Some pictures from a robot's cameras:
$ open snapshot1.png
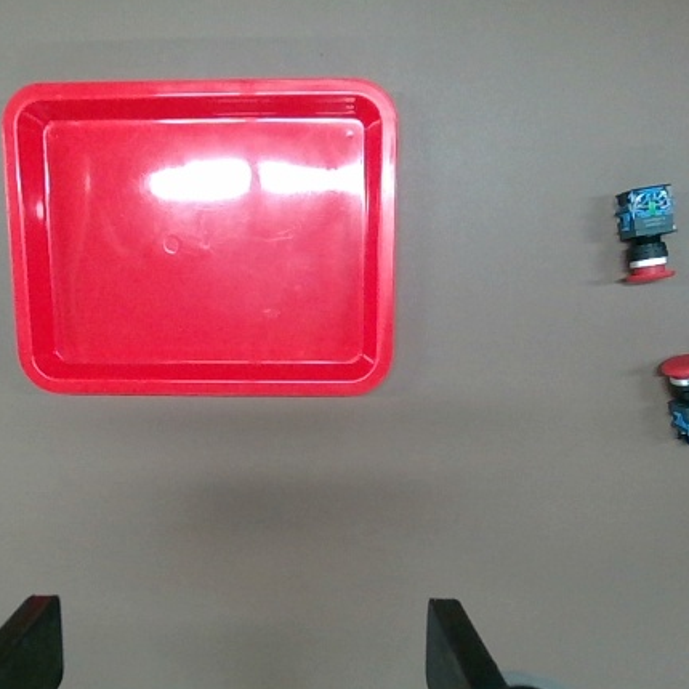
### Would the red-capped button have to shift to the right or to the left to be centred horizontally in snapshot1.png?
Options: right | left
left

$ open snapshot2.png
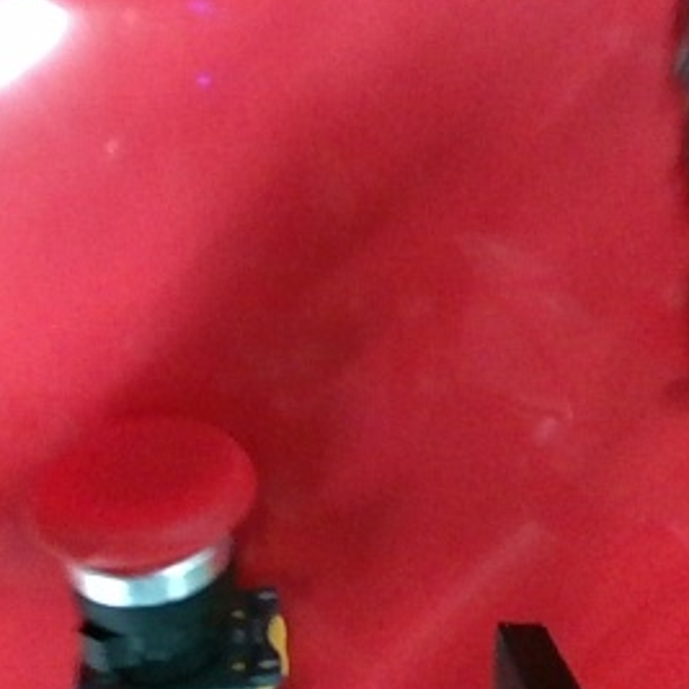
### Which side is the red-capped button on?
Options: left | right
left

